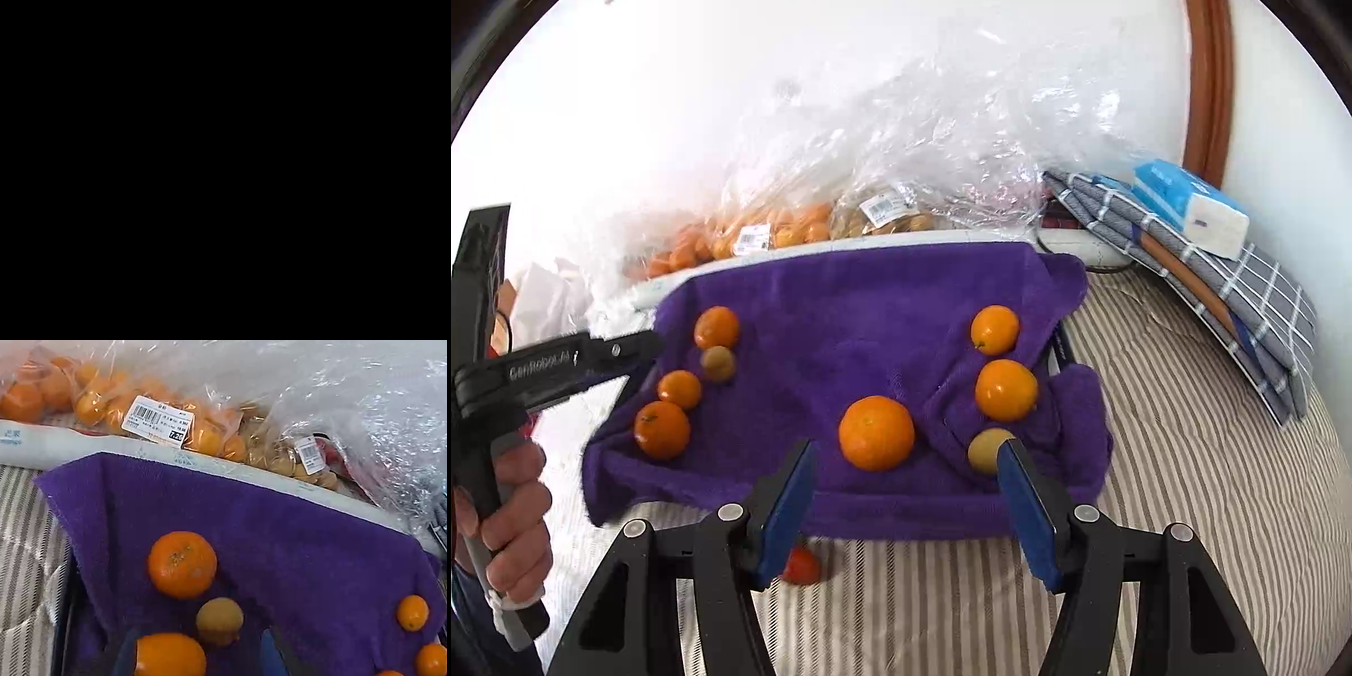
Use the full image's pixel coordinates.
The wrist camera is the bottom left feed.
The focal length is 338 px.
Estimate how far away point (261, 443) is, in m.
0.31
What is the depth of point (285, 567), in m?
0.25
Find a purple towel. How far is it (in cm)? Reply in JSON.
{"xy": [314, 550], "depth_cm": 27.3}
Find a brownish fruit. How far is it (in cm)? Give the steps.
Pixel: (219, 620)
Edge pixels: (220, 597), (220, 646)
Apparent size = 646 - 597 = 49 px
Actual size ≈ 2.8 cm
Distance = focal length · actual size / apparent size = 338 · 2.8 / 49 = 19.3 cm
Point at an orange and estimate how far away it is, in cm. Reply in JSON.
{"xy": [170, 660], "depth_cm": 15.4}
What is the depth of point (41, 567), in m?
0.19
